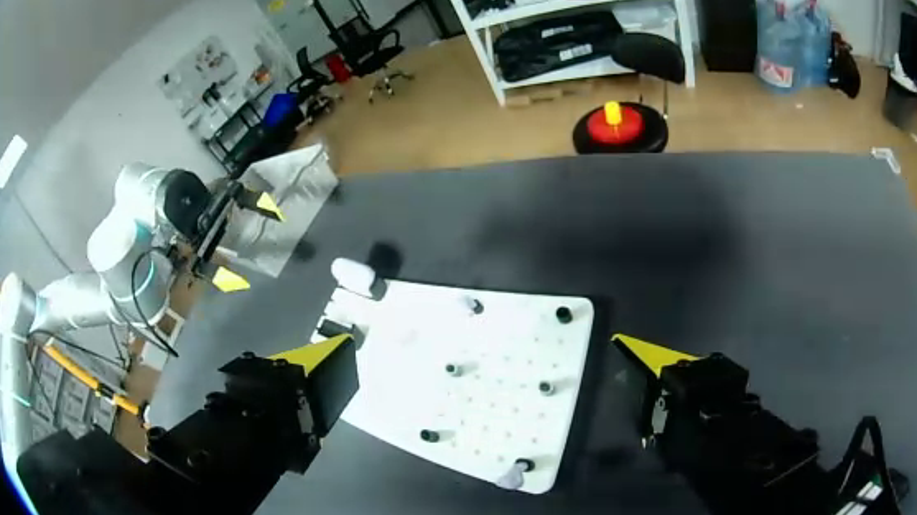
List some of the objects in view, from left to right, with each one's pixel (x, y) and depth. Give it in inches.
black office chair: [308, 86]; 134.6 in
black office chair: [366, 51]; 116.4 in
white perforated board: [471, 382]; 10.3 in
black bag: [540, 46]; 69.8 in
cardboard box: [552, 91]; 76.2 in
black office chair: [659, 56]; 35.0 in

